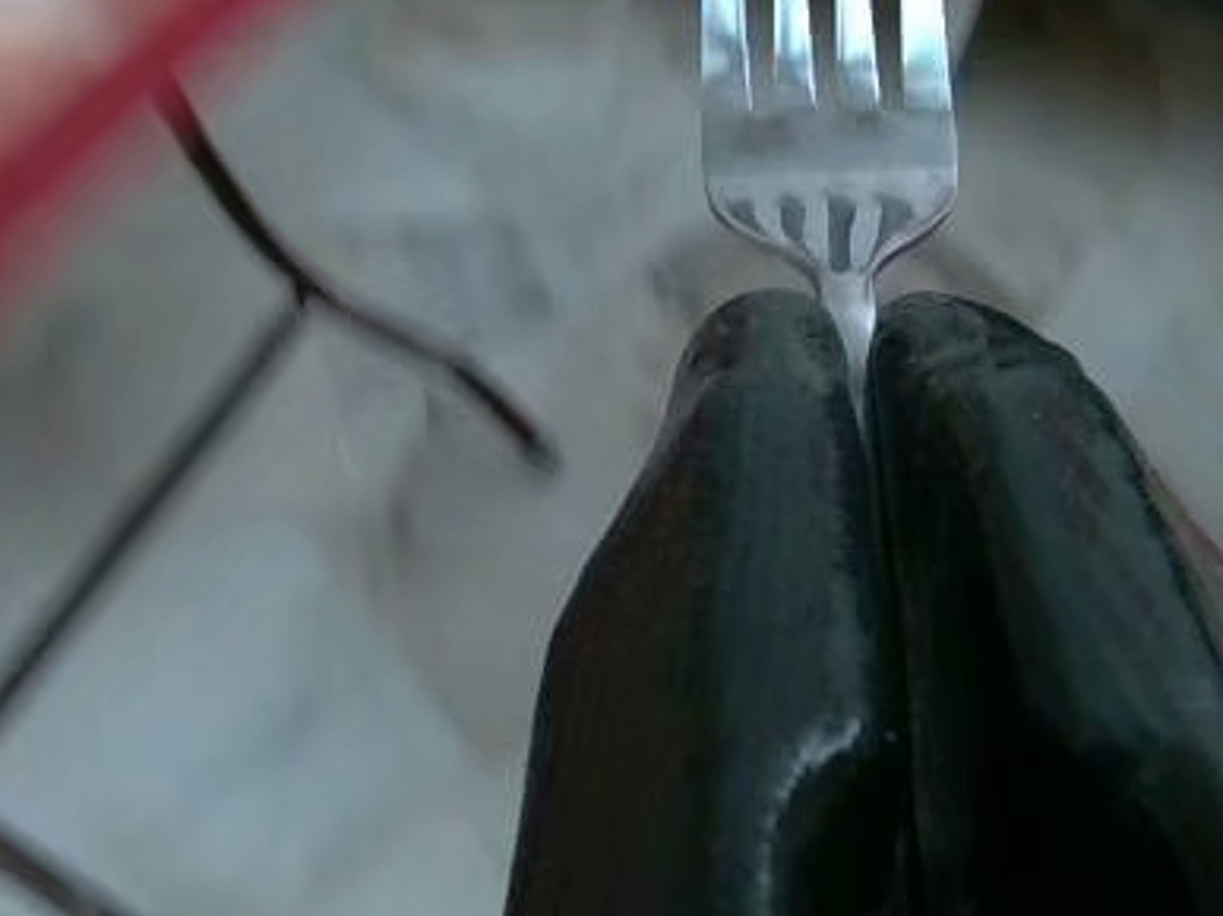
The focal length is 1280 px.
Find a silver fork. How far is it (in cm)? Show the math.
Position in the image: (839, 175)
Edge pixels: (702, 90), (945, 79)
Size in the image = sqrt((945 - 702)^2 + (90 - 79)^2) = 243 px
Actual size: about 2.2 cm
Depth = focal length * actual size / size in the image = 1280 * 2.2 / 243 = 11.6 cm
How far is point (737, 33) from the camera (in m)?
0.124
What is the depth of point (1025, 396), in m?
0.071
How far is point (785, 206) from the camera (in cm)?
11.3
